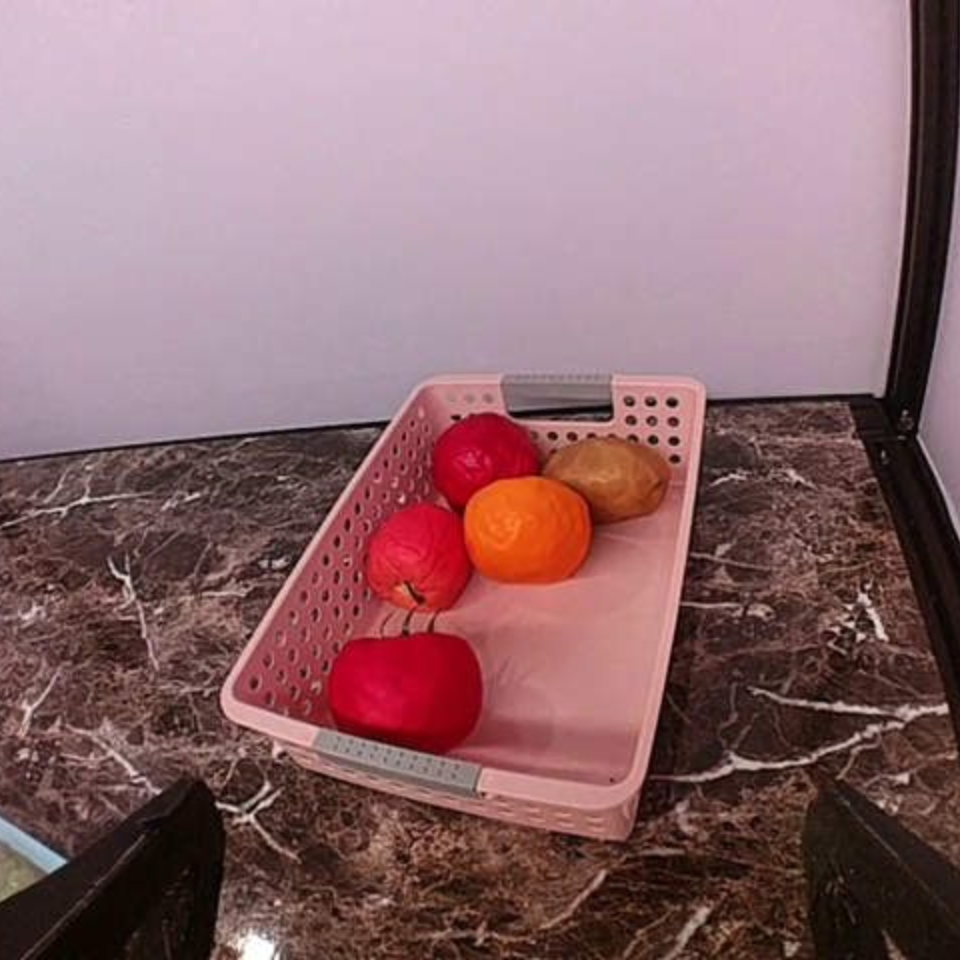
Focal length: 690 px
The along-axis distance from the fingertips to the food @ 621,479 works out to 12.7 in.
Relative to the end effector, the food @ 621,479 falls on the right.
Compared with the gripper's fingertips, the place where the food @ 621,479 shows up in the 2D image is higher.
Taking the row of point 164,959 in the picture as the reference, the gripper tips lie above it.
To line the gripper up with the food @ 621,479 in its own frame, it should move 2.6 in to the right and 3.7 in down.
